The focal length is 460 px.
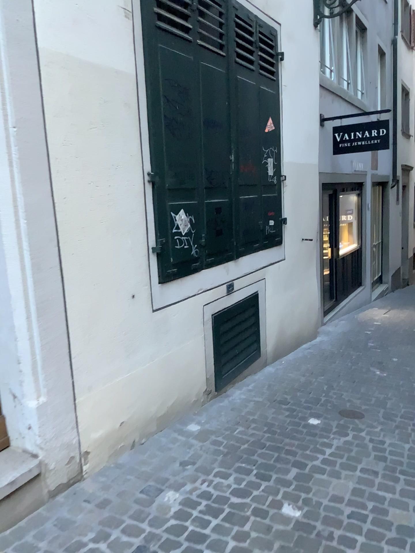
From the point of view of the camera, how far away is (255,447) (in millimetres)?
2799

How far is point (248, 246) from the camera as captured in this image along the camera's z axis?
3977 millimetres

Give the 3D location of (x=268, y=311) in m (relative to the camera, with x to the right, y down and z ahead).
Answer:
(0.59, 0.39, 4.43)

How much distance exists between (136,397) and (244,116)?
7.83ft

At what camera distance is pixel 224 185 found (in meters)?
3.56

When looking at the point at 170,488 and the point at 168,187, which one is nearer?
the point at 170,488

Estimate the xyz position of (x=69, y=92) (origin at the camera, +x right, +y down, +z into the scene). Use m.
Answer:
(-0.65, -0.84, 2.20)

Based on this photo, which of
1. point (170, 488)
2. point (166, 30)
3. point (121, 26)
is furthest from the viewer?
point (166, 30)

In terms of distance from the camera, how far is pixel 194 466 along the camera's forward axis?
2545 millimetres

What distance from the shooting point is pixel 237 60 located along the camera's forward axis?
12.1 feet

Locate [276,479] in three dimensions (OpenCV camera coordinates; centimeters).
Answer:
(37, 110, 244)

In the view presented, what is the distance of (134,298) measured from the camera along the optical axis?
8.86ft

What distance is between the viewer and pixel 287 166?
15.4ft

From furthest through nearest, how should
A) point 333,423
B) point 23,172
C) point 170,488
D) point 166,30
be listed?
point 333,423 > point 166,30 > point 170,488 > point 23,172

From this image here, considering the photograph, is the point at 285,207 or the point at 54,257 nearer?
the point at 54,257

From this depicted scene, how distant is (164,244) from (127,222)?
0.37 metres

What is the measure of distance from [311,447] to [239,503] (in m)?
0.77

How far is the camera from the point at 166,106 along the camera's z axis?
9.39 ft

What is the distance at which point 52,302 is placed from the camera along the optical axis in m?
2.18

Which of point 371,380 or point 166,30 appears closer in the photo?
point 166,30

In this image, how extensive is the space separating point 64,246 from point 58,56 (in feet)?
2.88

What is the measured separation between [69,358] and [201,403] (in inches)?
56.3

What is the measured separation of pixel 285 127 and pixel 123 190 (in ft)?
8.48
